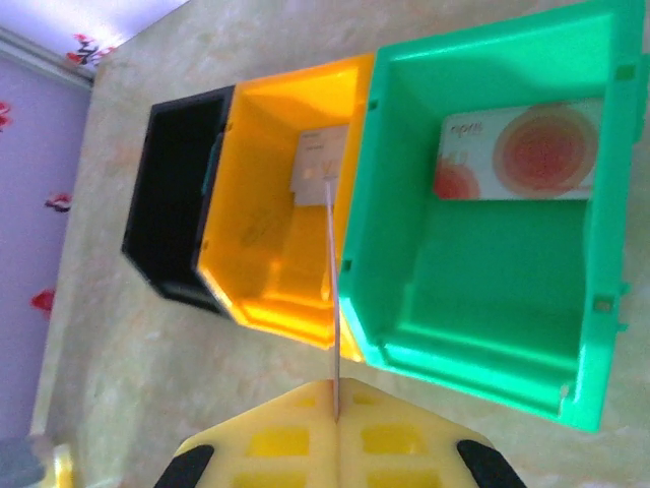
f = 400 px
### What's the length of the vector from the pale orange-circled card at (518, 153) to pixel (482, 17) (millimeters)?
The distance is about 113mm.

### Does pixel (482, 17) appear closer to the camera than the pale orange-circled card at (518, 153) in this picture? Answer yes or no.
no

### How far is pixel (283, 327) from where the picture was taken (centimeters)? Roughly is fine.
Around 28cm.

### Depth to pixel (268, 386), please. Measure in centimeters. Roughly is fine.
The camera is 33cm from pixel (268, 386).

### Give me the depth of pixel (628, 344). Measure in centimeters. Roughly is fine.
Close to 20cm.

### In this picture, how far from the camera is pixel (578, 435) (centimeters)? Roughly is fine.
20cm.

